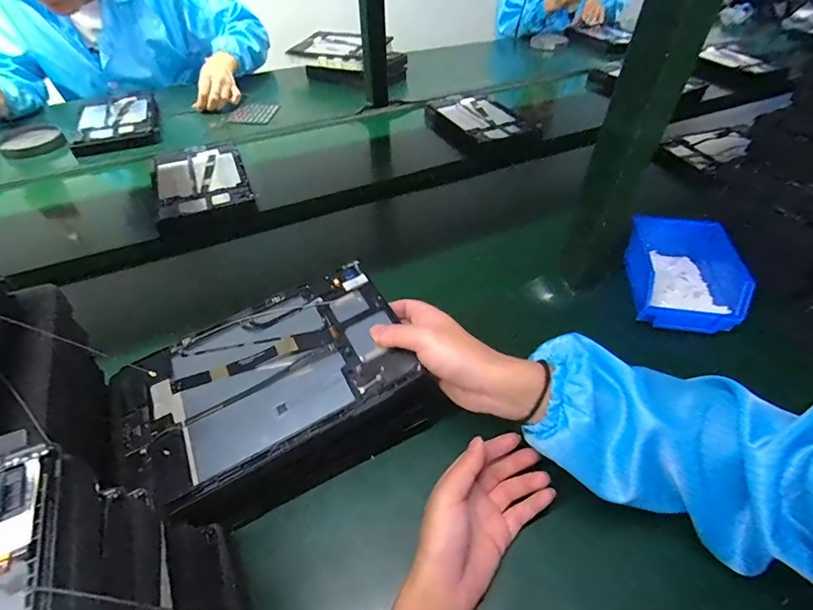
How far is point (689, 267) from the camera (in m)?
0.482
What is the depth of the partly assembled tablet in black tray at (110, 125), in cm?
93.2
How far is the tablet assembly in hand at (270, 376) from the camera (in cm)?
35.2
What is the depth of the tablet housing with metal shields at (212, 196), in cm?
74.4
